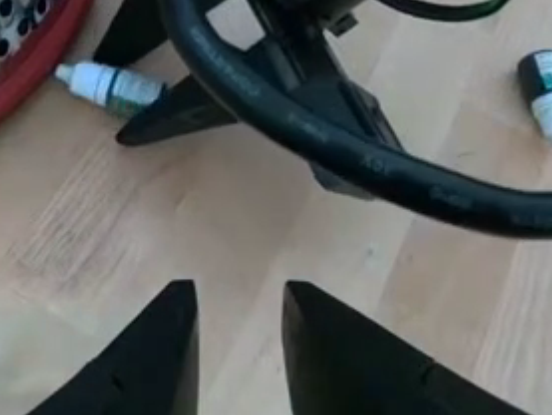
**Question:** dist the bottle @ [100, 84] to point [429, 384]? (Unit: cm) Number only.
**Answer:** 22.9

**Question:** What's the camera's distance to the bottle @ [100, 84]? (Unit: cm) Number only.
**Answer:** 27.1

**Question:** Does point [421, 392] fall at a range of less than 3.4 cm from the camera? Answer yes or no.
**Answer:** No.

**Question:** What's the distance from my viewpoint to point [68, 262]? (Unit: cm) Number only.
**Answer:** 25.4

